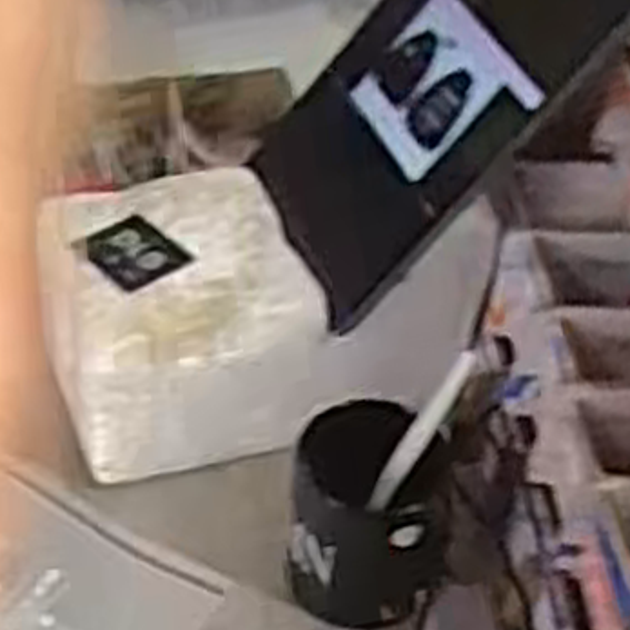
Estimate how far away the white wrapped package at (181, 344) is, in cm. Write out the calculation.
Endpoints: (163, 177), (217, 464)
Actual span: about 17.2 cm
Span in pixels = sqrt((217 - 163)^2 + (464 - 177)^2) = 292 px
Focal length: about 1420 px
Depth = focal length * actual span / span in pixels = 1420 * 17.2 / 292 = 83.6 cm
